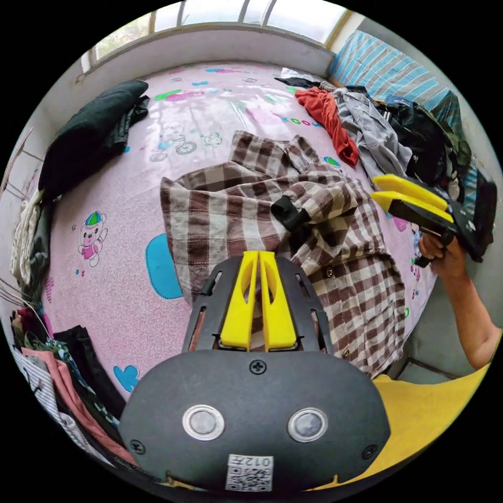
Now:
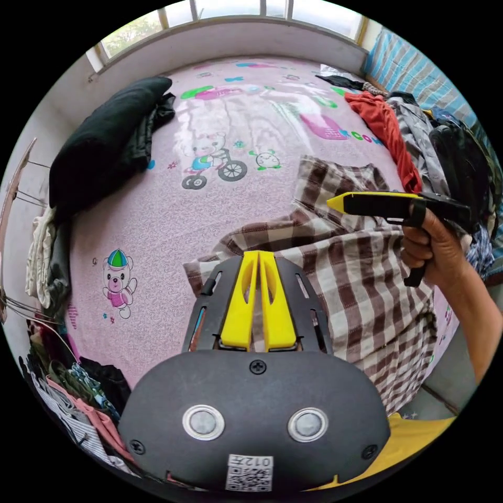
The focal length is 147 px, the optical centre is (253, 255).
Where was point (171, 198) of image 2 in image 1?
[140, 169]
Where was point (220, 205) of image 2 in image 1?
[174, 169]
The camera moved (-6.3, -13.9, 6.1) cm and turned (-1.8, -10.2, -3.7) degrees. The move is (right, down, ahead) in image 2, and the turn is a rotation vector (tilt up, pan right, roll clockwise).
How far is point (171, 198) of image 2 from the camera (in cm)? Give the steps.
Match in image 1: (140, 169)
Lens distortion: too large to triangulate
Depth ~ 26.3 cm
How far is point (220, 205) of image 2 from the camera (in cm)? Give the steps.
Match in image 1: (174, 169)
Lens distortion: too large to triangulate
Depth ~ 26.1 cm
